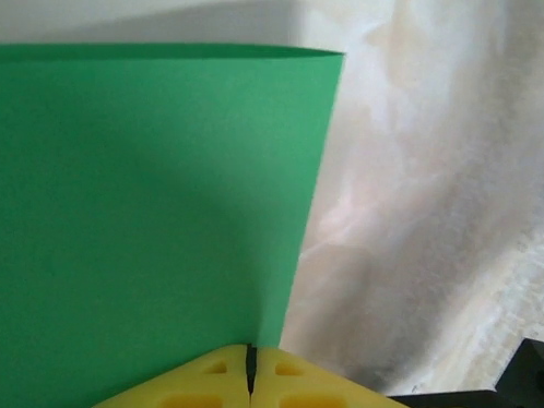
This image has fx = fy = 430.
Depth estimate for the spot at pixel [324, 52], please.
=> Depth: 71 mm.
Where along the depth axis is the spot at pixel [482, 313], counting from the camera?
=> About 221 mm.
At what distance from the camera does the spot at pixel [180, 241] appear?
=> Roughly 65 mm.
From this vantage point, how far off is the spot at pixel [505, 204]?
=> Somewhere near 180 mm.
